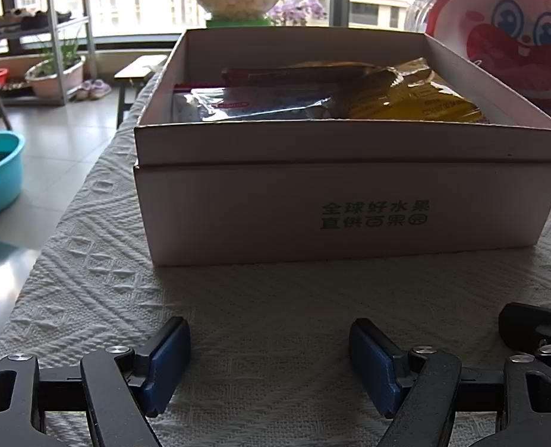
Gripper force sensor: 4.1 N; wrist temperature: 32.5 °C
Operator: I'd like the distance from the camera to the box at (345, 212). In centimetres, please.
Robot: Approx. 17.7 centimeters
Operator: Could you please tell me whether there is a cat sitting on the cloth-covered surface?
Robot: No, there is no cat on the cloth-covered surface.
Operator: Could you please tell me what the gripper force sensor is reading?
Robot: The gripper force sensor is reading 4.1 N.
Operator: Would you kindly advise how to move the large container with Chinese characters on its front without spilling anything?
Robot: Keep it level and upright
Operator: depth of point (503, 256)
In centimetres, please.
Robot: Approx. 20.0 centimeters
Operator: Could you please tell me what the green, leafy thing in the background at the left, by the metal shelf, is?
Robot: A potted plant
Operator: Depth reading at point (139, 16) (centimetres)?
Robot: Approx. 208.3 centimeters
